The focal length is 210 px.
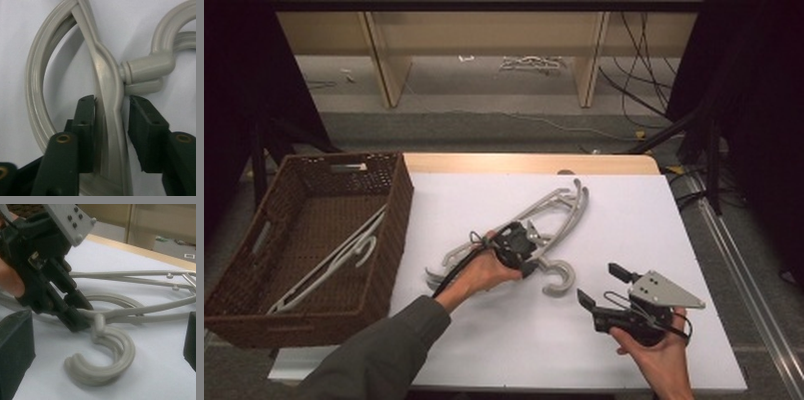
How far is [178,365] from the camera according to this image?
22.9cm

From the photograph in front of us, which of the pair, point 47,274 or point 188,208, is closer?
point 47,274

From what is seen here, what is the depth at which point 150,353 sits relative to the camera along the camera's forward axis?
9.55 inches

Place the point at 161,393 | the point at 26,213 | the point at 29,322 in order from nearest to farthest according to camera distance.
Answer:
the point at 29,322 → the point at 161,393 → the point at 26,213

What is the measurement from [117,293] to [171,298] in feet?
0.282

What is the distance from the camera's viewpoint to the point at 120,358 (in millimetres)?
224

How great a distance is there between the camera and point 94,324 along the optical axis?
0.254m

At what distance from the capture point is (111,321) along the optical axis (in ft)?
0.889

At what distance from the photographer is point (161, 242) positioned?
2565mm

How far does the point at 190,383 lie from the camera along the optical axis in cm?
21.1

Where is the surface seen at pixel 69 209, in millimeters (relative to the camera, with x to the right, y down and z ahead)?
(-25, -83, 187)

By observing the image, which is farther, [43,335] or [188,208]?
[188,208]

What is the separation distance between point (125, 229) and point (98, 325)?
169.9 centimetres

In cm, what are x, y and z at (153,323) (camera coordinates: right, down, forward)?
(7.5, 2.9, 28.5)

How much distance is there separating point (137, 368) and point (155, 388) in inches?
1.07

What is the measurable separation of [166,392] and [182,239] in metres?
1.656

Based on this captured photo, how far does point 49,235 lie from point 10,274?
0.050 meters

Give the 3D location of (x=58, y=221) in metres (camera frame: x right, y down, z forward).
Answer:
(-0.033, -0.067, 0.175)

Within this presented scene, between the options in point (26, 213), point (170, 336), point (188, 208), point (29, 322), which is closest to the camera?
point (29, 322)

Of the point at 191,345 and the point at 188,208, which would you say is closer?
the point at 191,345

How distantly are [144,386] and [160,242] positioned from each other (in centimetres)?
259.0

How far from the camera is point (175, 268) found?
42.8cm

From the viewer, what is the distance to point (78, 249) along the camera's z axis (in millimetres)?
493
